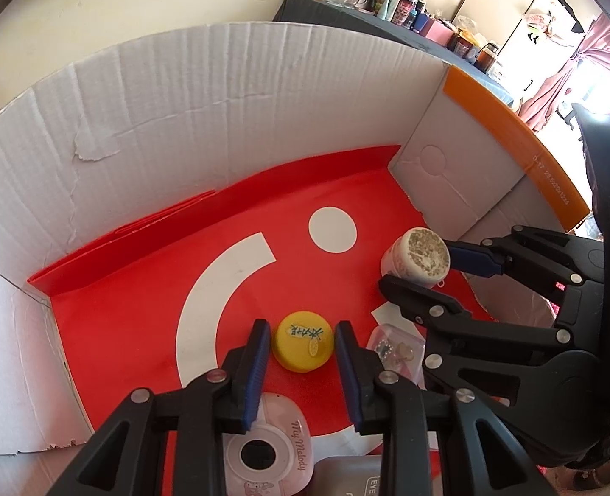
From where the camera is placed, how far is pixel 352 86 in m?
0.117

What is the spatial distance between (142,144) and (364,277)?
0.452 feet

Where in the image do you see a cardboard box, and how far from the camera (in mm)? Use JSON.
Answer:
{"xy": [200, 107], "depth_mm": 88}

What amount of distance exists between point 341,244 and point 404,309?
0.186ft

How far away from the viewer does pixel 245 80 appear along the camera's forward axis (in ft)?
0.290

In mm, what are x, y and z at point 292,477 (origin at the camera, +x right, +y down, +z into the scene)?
(-5, 91, 74)

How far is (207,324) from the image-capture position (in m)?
0.120

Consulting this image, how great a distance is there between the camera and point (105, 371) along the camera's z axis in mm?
92

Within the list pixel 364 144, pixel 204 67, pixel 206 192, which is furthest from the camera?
pixel 364 144

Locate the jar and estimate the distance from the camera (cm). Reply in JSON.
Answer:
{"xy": [418, 256], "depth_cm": 13.4}

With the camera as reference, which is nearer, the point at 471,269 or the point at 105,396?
the point at 105,396

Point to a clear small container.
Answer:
(395,348)

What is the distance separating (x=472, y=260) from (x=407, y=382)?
0.321ft

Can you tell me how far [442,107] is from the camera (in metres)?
0.144

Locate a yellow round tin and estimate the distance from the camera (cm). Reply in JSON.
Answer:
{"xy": [303, 342], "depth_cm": 11.5}

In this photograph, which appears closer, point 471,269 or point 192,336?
point 192,336

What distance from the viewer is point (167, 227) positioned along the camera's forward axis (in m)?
0.122

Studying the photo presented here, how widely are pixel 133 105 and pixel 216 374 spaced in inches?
3.90

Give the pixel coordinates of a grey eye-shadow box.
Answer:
[348,490]

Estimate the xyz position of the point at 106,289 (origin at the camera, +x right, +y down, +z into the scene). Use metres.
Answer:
(-0.109, 0.021, 0.111)

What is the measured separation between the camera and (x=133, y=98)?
6.6 cm

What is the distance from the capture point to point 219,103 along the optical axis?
3.58 inches
